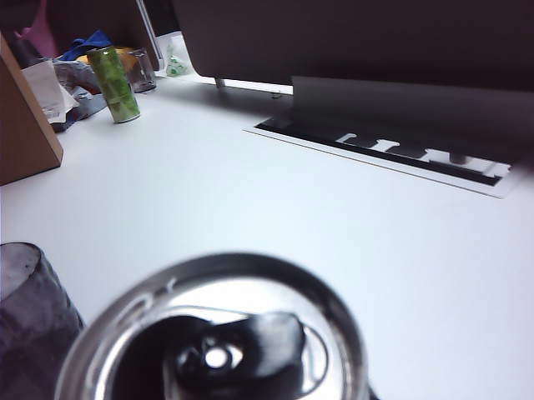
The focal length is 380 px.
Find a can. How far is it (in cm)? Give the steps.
Location: (113, 83)
Opposite edges: (101, 89), (126, 78)
Size in pixels = √((126 − 101)² + (89 − 78)²) = 27 px
Actual size ≈ 5.2 cm
Distance from the camera = focal length × actual size ÷ size in pixels = 380 × 5.2 ÷ 27 = 73.2 cm
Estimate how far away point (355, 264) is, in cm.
29.2
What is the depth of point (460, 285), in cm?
25.6
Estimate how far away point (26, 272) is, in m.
0.236
